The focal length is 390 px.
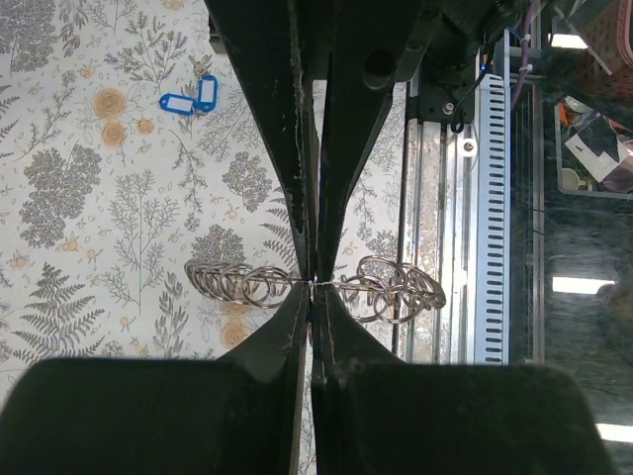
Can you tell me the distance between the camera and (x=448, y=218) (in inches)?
18.14

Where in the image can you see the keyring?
(238,283)

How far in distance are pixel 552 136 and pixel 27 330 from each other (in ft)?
2.344

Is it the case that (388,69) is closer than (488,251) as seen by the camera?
Yes

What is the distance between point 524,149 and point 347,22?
54.4cm

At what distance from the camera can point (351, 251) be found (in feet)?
1.479

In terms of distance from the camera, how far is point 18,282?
432 millimetres

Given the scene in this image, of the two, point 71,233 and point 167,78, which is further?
point 167,78

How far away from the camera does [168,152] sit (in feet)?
1.517

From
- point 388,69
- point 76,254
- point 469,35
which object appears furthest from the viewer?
point 76,254

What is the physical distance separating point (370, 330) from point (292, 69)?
1.236 feet

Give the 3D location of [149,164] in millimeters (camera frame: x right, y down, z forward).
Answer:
(-203, -93, 459)

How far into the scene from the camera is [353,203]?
46.0 cm

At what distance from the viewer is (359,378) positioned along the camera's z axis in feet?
0.109

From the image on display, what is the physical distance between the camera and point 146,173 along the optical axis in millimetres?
457

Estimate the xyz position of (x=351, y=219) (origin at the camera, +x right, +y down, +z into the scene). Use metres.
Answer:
(0.039, -0.028, 0.457)

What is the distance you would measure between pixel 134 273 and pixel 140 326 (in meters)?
0.060

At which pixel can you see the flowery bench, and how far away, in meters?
[80,198], 0.450 meters

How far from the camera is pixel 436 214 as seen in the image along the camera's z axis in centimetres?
46.1
